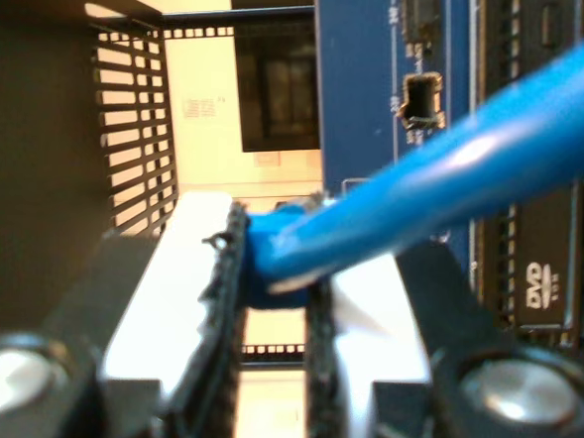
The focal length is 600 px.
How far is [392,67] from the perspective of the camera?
175 mm

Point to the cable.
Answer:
[446,175]

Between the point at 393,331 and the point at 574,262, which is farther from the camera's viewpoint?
the point at 574,262

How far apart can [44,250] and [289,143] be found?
7.558 feet

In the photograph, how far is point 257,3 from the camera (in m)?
2.168

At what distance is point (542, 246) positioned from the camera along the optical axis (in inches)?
6.75

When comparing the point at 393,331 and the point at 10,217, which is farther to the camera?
the point at 10,217

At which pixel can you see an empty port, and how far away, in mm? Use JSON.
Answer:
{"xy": [422, 99], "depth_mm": 176}

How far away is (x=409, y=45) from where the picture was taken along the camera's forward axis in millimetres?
173

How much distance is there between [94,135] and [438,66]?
27.3 cm

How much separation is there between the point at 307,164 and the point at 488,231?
99.84 inches

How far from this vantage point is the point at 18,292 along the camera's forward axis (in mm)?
291

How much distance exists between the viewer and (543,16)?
16.0cm

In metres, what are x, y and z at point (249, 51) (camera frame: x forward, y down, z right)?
(2.499, -0.696, -0.176)

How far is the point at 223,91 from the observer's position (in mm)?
2576

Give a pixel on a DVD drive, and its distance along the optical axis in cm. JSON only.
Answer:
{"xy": [544, 275], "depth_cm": 17.3}

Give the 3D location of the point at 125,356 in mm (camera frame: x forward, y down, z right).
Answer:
(69, 15, -19)

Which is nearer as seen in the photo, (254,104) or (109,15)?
(109,15)

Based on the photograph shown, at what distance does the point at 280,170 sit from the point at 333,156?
2.534 meters

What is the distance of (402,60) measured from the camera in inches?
6.86
